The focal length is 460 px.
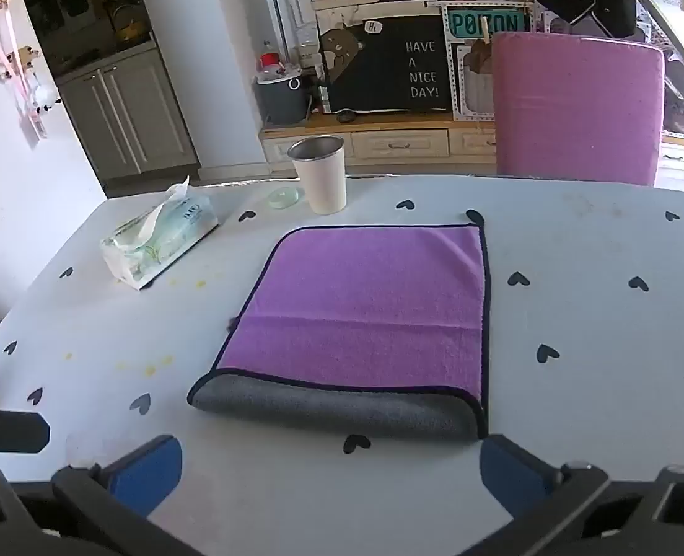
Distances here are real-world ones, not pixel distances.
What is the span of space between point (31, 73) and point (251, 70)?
1.386 meters

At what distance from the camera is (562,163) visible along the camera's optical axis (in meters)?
1.791

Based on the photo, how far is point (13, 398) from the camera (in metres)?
0.521

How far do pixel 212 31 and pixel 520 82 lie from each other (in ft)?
4.832

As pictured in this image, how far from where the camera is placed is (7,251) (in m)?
1.056

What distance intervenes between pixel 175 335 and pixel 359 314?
23.7 centimetres

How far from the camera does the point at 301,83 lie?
7.556 feet

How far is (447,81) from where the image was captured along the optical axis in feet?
6.628

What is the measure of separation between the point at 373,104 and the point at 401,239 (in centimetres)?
180.7

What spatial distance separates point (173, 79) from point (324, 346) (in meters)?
2.296

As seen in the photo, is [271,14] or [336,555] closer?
[336,555]

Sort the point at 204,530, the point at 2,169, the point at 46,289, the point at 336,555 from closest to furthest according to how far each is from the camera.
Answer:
the point at 336,555 < the point at 204,530 < the point at 46,289 < the point at 2,169

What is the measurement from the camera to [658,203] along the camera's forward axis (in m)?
0.604

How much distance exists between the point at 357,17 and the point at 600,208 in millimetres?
1772

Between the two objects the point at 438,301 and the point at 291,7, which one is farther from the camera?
the point at 291,7

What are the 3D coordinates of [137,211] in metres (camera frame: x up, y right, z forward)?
(0.141, -0.406, 0.855)

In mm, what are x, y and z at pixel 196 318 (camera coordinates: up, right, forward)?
(-50, -190, 579)

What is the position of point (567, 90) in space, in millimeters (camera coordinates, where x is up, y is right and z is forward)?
(783, 909, 1609)

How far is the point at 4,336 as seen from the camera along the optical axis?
25.15 inches

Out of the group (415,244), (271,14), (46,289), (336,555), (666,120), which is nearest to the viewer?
(336,555)

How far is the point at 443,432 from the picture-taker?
38.4cm

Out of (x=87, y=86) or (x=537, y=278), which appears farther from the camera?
(x=87, y=86)

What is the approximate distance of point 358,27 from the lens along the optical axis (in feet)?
6.473
